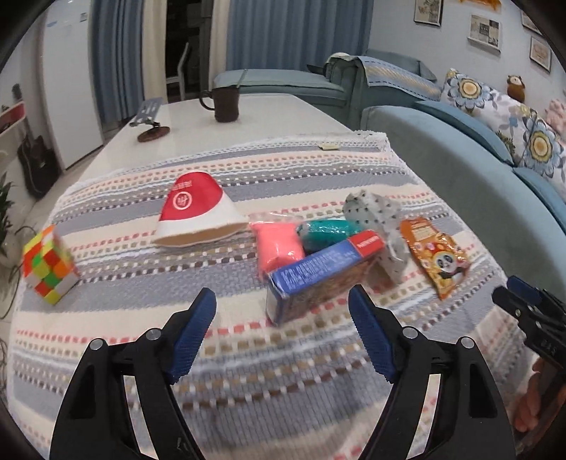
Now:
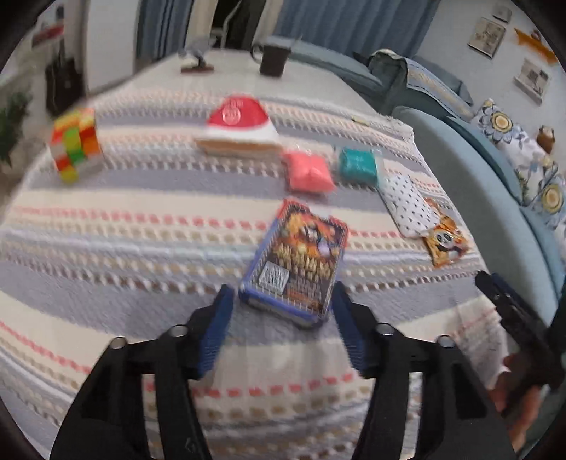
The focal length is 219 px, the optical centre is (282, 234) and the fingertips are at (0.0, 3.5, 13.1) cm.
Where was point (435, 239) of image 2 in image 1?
[436, 265]
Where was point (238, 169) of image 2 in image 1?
[203, 262]
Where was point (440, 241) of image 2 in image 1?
[442, 266]
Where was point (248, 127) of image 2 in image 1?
[202, 211]
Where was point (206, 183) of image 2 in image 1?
[174, 289]
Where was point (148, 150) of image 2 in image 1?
[115, 258]
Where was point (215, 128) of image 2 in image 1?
[169, 221]
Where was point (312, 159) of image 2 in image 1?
[278, 229]
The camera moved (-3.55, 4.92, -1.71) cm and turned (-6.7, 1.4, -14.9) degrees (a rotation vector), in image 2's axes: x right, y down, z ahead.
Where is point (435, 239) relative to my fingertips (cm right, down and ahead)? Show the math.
Same point in image 1: (436, 265)
Lens distortion: too large to triangulate
Estimated depth ≈ 22.2 cm
Right of the camera ≈ 18.9 cm
Down from the camera ≈ 0.6 cm
From the fingertips = (right, down, depth) − fingertips = (18.9, 0.6, 22.2) − (0.0, 3.5, 13.1) = (18.9, -2.9, 9.1) cm
Would the fingertips close on that exact spot? no
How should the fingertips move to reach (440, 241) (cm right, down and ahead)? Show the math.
Same point in image 1: (442, 266)
Lens distortion: too large to triangulate
Estimated depth ≈ 22.1 cm
Right of the camera ≈ 19.7 cm
Down from the camera ≈ 0.8 cm
From the fingertips = (right, down, depth) − fingertips = (19.7, 0.8, 22.1) − (0.0, 3.5, 13.1) = (19.7, -2.7, 9.0) cm
Would the fingertips close on that exact spot? no
